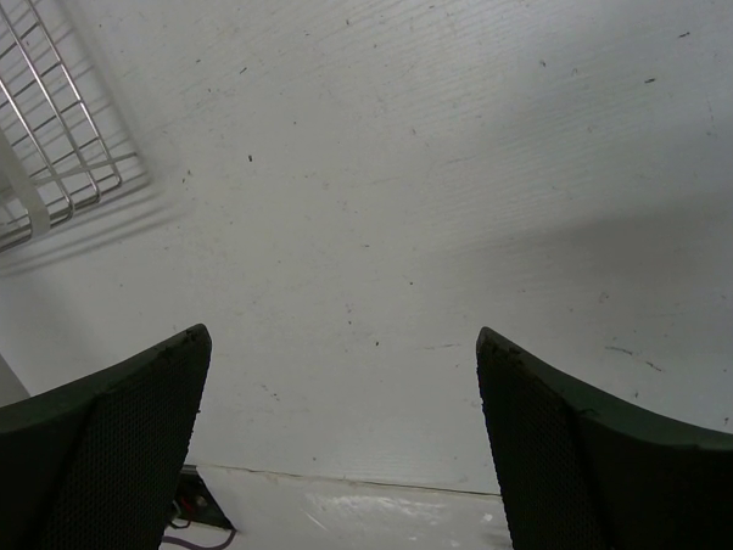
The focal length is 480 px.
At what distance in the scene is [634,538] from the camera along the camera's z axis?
65 mm

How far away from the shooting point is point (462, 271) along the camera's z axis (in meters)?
0.328

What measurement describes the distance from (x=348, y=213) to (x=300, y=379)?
186 millimetres

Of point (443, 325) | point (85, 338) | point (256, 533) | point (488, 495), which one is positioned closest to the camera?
point (443, 325)

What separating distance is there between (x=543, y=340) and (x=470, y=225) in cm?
9.5

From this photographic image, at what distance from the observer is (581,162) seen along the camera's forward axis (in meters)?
0.266

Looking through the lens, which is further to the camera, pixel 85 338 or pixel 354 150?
pixel 85 338

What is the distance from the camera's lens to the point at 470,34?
0.261m

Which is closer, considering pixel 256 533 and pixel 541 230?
pixel 541 230

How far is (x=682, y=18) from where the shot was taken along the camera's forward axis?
0.221 metres

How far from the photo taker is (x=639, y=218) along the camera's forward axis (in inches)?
10.47

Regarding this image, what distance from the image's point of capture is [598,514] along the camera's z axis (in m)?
0.072

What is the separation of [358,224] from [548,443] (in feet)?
0.875

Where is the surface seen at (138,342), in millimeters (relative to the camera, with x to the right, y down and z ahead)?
(-266, 79, 548)

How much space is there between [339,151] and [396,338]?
0.497 ft

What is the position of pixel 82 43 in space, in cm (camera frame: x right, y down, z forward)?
(-22.9, -18.7, 38.1)

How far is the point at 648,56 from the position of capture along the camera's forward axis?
232mm

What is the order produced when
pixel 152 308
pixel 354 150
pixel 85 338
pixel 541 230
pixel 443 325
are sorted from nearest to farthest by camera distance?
pixel 541 230 → pixel 354 150 → pixel 443 325 → pixel 152 308 → pixel 85 338

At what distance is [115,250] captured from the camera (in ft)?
1.596

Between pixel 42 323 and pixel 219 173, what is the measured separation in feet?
1.417

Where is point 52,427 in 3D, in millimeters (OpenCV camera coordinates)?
(-50, 24, 74)

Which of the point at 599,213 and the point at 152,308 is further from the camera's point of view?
the point at 152,308

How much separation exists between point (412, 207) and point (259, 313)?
19.0 centimetres
